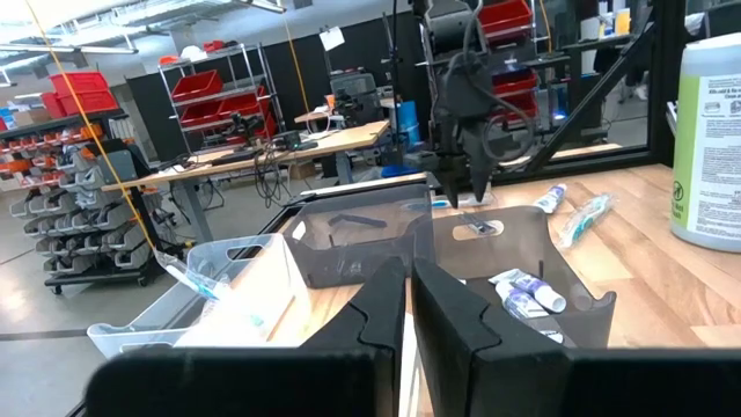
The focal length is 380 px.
The along-axis distance from the fingertips to the large white-green bottle at (709,139) works out to 28cm.
To center on the large white-green bottle at (709,139), the arm must translate right.
